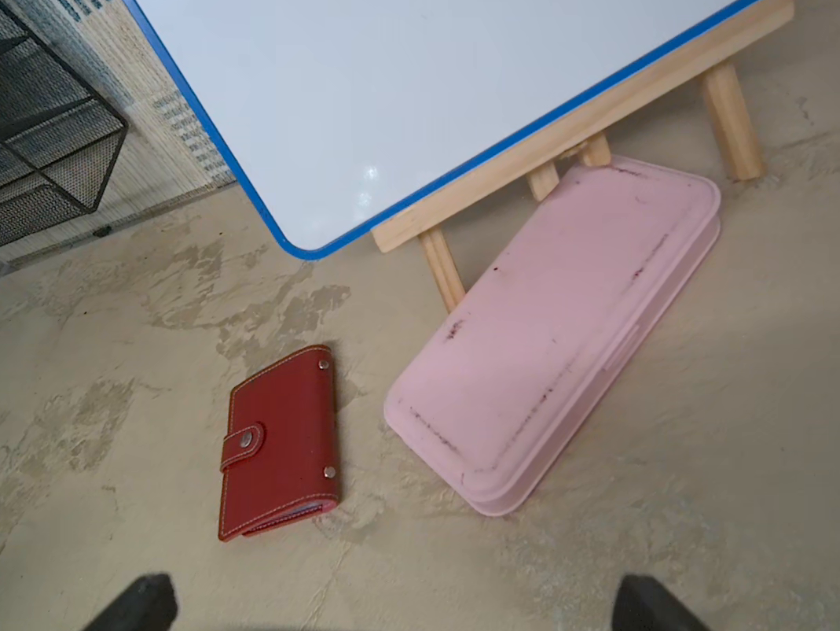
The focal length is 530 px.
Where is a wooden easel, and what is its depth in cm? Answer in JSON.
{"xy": [702, 61], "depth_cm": 25.6}
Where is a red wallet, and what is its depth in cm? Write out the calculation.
Location: (278, 464)
Edge pixels: (273, 364), (279, 526)
Size in the image = sqrt((279 - 273)^2 + (526 - 364)^2) = 162 px
Physical size: about 10.3 cm
Distance = focal length * physical size / size in the image = 530 * 10.3 / 162 = 33.7 cm
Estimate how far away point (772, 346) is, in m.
0.25
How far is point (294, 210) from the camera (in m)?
0.30
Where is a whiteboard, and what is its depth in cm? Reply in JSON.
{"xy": [383, 2], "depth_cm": 25.8}
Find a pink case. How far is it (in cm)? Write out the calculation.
Location: (508, 376)
Edge pixels: (436, 471), (670, 170)
Size in the image = sqrt((670 - 436)^2 + (471 - 170)^2) = 381 px
Physical size: about 20.0 cm
Distance = focal length * physical size / size in the image = 530 * 20.0 / 381 = 27.8 cm
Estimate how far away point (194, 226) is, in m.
0.59
